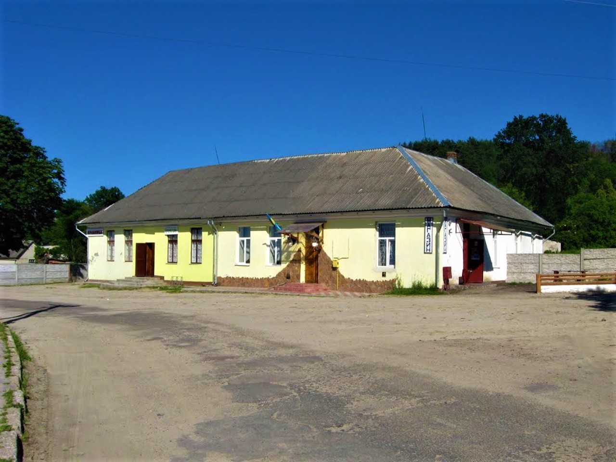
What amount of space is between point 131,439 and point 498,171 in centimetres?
6674

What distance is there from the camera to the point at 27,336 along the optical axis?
1320cm

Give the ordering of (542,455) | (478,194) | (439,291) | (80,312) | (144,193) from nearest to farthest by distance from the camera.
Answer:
(542,455), (80,312), (439,291), (478,194), (144,193)

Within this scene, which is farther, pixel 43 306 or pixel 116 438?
pixel 43 306

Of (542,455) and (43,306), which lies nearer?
(542,455)

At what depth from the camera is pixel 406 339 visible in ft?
37.2

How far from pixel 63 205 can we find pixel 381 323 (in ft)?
108

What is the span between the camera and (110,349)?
441 inches

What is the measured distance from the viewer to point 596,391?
7293 mm

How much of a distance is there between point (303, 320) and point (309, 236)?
1186 centimetres

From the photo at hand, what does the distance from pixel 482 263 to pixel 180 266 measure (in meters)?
15.4

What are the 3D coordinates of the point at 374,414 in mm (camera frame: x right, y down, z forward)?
(726, 2013, 6613)

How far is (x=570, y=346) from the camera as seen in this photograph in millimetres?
10047

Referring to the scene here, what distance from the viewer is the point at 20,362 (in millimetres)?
9531

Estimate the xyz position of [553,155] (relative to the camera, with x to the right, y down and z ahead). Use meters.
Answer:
(25.59, -7.89, 62.81)

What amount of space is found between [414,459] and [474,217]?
67.8 feet

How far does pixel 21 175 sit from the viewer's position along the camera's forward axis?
37906mm

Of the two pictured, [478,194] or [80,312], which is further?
[478,194]

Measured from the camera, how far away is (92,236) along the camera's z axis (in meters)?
37.0

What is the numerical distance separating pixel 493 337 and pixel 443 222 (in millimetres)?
11890

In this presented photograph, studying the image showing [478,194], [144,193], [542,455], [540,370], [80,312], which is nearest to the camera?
[542,455]

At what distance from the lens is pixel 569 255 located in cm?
2348

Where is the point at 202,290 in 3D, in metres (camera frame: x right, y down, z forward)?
(-4.75, 2.71, 27.25)
